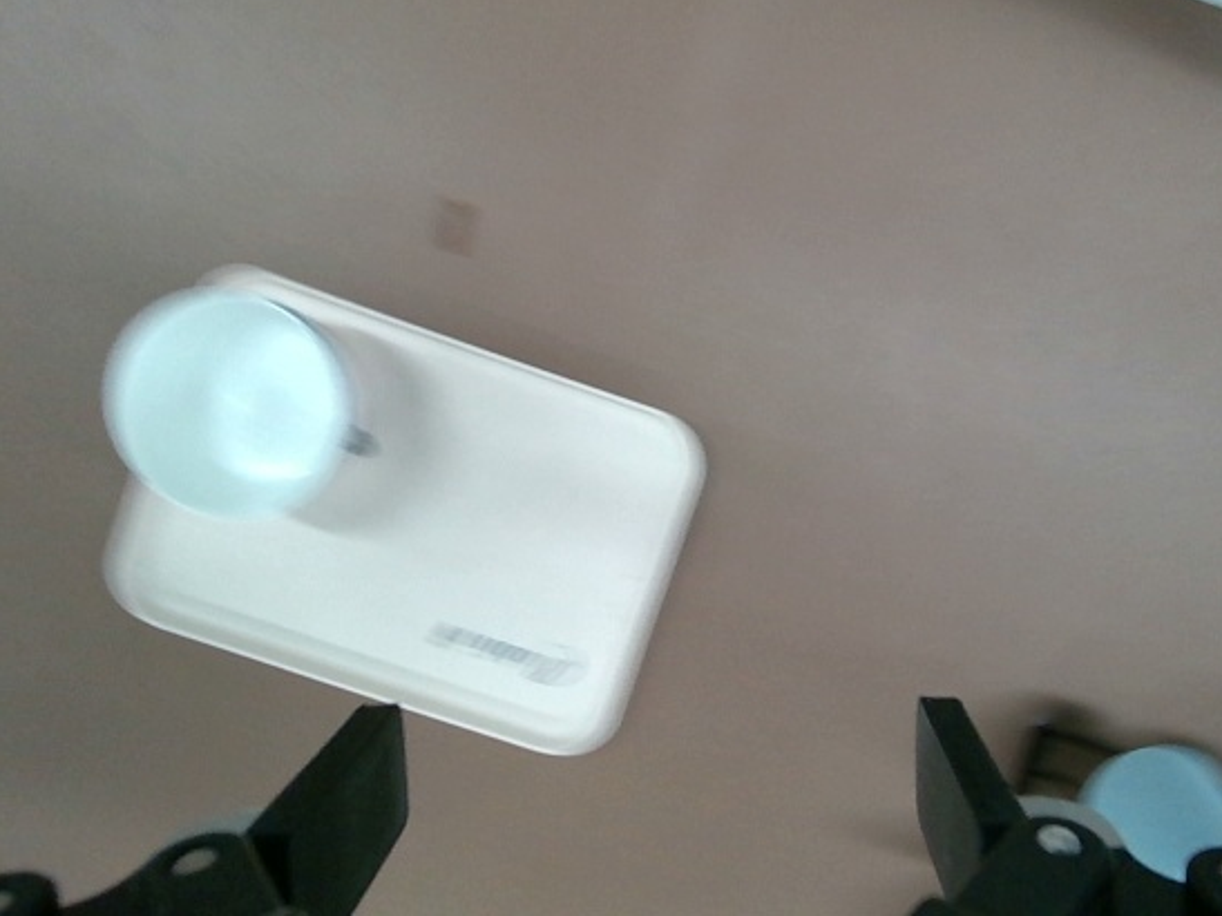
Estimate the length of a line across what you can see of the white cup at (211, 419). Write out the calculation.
Physical size ≈ 11.7 cm
Edge pixels: (147, 484), (306, 325)
Size in the image = √((306 − 147)² + (484 − 325)²) = 225 px
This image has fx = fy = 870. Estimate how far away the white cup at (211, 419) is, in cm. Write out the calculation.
Depth = focal length × physical size / size in the image = 870 × 11.7 / 225 = 45.2 cm
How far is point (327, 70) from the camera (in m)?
0.499
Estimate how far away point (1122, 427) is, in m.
0.529
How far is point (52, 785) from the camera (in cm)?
52.4
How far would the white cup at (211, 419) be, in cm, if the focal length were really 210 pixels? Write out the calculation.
Depth = focal length × physical size / size in the image = 210 × 11.7 / 225 = 10.9 cm
